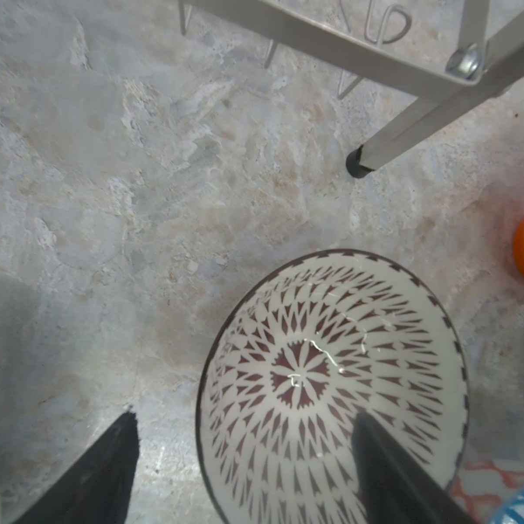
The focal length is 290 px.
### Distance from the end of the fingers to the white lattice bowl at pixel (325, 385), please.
about 0.085 meters

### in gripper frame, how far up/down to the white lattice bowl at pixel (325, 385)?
down by 0.045 meters

